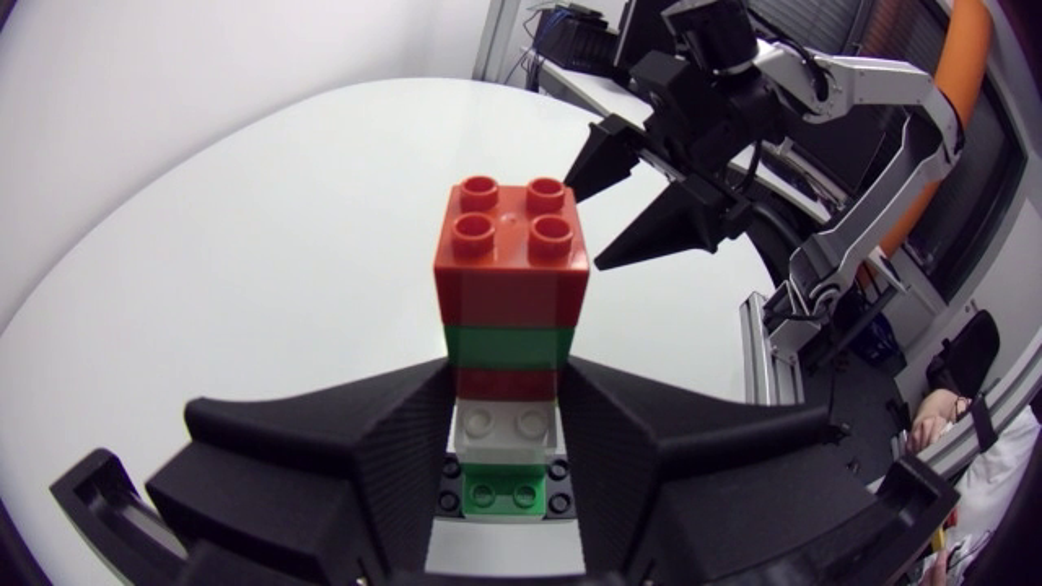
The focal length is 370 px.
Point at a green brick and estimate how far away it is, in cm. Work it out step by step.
Position in the image: (518, 349)
Endpoints: (447, 346), (568, 350)
Size in the image = √((568 − 447)² + (350 − 346)²) = 121 px
Actual size ≈ 3.1 cm
Depth = focal length × actual size ÷ size in the image = 370 × 3.1 ÷ 121 = 9.5 cm
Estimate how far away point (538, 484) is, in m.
0.119
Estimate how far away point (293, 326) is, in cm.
29.7
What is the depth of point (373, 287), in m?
0.353
